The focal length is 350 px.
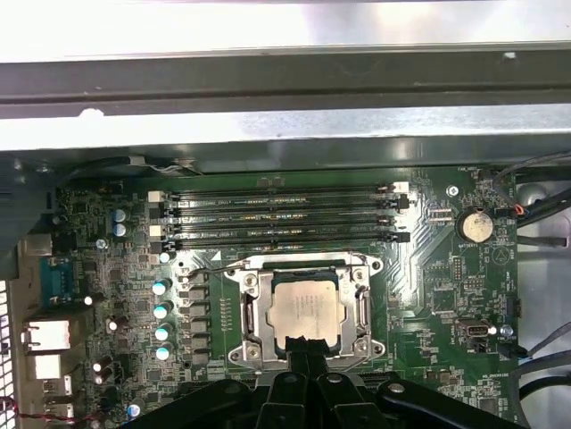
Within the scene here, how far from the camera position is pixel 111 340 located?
231 mm

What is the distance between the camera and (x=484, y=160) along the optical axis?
213mm

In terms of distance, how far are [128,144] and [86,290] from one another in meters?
0.19

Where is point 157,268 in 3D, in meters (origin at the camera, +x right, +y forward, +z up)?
(-0.084, 0.231, -0.032)

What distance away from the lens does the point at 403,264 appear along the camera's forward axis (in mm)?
235

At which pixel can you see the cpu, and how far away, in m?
[306,310], 0.225 m

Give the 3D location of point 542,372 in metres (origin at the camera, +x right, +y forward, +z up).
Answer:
(0.185, 0.250, -0.110)

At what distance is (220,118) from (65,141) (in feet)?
0.12

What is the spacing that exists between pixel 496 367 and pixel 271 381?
0.20 meters

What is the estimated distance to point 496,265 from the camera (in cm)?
23.7

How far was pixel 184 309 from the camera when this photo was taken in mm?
231

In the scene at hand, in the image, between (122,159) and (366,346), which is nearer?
(122,159)

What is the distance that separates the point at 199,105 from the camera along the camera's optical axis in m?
0.08

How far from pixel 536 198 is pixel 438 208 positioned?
79 mm

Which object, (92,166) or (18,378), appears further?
(18,378)

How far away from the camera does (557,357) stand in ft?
0.65

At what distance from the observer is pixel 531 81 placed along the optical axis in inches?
3.18

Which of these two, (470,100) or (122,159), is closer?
(470,100)
